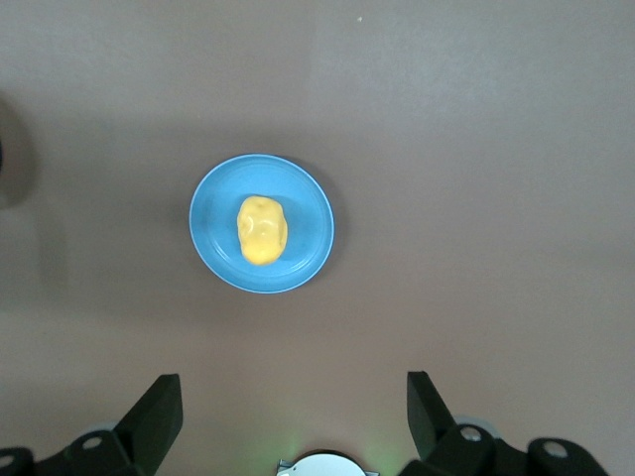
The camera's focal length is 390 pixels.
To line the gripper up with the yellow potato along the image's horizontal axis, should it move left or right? left
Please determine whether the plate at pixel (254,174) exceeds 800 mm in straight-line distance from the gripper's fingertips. no
